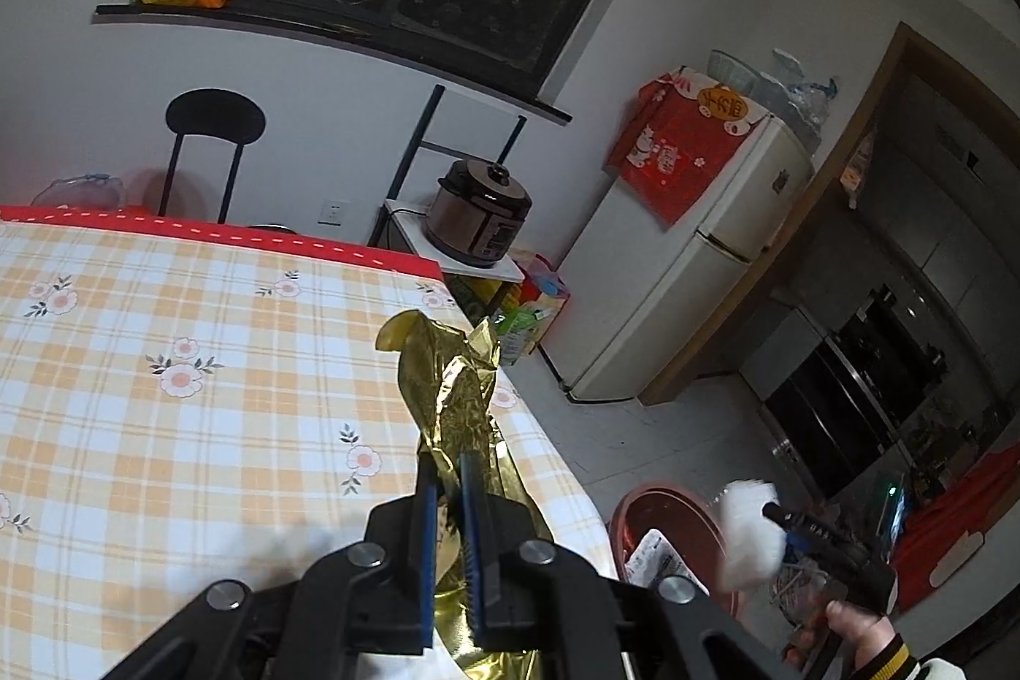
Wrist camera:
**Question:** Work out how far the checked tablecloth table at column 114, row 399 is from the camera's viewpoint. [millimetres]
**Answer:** Approx. 303 millimetres.

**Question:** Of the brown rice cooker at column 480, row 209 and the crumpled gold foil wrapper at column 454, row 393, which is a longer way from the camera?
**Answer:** The brown rice cooker.

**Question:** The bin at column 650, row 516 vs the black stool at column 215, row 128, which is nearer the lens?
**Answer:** The bin.

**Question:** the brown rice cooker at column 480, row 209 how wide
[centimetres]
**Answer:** Approx. 26.0 centimetres.

